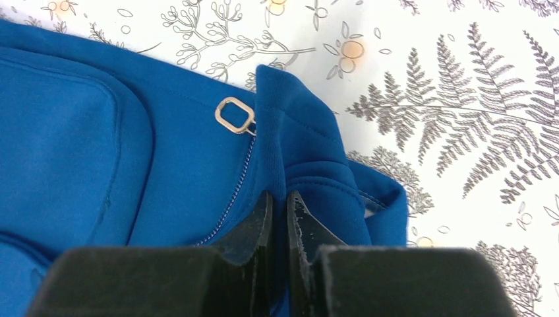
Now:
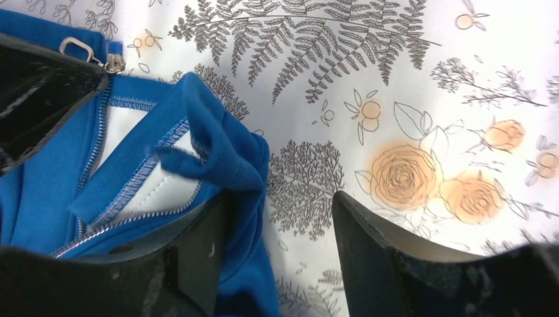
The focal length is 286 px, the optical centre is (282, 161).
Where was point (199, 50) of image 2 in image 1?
[381, 132]
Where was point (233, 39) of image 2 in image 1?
[422, 126]
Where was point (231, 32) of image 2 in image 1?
[420, 119]
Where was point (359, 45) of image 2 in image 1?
out of view
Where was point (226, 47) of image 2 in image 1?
[413, 134]
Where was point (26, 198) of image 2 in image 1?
hidden
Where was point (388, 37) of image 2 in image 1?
out of view
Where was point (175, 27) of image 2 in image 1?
[356, 104]
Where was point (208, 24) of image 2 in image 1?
[395, 106]
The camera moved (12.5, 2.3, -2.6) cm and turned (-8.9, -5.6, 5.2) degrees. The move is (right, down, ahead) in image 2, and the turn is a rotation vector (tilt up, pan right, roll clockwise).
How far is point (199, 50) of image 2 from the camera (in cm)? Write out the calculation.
Same point in image 1: (381, 132)
Lens distortion: small
Without the rotation = (381, 132) rotated by (8.9, 5.6, -5.2) degrees = (412, 73)
Disparity in x = 412 − 199 = 213 px
Pixels from centre = 412 − 282 = 130 px
Depth = (focal length × move right − pixels from centre × move ahead) ÷ disparity = (286 × 12.5 − 130 × (-2.6)) ÷ 213 = (3575 − (-338)) ÷ 213 = 3913 ÷ 213 = 18.4 cm
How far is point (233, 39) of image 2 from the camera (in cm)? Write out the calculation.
Same point in image 1: (422, 126)
Lens distortion: small
Without the rotation = (422, 126) rotated by (8.9, 5.6, -5.2) degrees = (458, 61)
Disparity in x = 458 − 233 = 225 px
Pixels from centre = 458 − 282 = 176 px
Depth = (focal length × move right − pixels from centre × move ahead) ÷ disparity = (286 × 12.5 − 176 × (-2.6)) ÷ 225 = (3575 − (-457.6)) ÷ 225 = 4032.6 ÷ 225 = 17.9 cm
